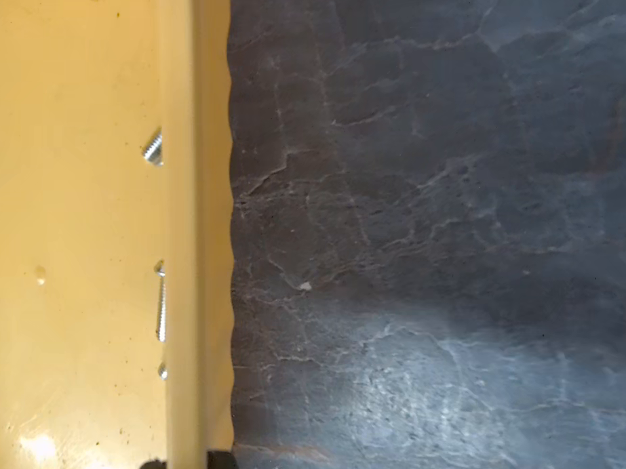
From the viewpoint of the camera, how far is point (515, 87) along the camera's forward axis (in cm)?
14.1

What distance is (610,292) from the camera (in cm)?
14.4

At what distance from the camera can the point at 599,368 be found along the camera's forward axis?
147mm

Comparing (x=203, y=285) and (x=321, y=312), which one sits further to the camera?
(x=321, y=312)

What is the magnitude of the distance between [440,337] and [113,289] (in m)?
0.107

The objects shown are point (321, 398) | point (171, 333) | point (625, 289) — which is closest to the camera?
point (171, 333)

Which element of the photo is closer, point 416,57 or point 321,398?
point 416,57

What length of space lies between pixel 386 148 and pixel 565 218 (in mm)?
48

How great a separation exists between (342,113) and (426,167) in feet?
0.095

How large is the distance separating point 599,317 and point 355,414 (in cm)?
7.1

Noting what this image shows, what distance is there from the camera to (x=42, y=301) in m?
0.151

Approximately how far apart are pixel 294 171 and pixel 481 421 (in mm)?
90

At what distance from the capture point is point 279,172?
157mm

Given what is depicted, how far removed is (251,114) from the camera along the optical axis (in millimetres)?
156

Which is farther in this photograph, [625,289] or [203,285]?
[625,289]

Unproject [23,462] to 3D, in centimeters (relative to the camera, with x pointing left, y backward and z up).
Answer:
(11.3, -15.7, -8.5)

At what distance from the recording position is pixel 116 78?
0.144 metres

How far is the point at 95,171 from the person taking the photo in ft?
0.480

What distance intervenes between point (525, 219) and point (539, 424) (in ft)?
0.179

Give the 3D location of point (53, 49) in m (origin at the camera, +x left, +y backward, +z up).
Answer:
(0.090, -0.144, 0.062)

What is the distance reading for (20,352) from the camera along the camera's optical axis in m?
0.153

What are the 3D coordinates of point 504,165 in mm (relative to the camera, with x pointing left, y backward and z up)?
(-49, -144, 17)

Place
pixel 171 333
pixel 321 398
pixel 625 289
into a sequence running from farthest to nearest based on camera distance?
1. pixel 321 398
2. pixel 625 289
3. pixel 171 333
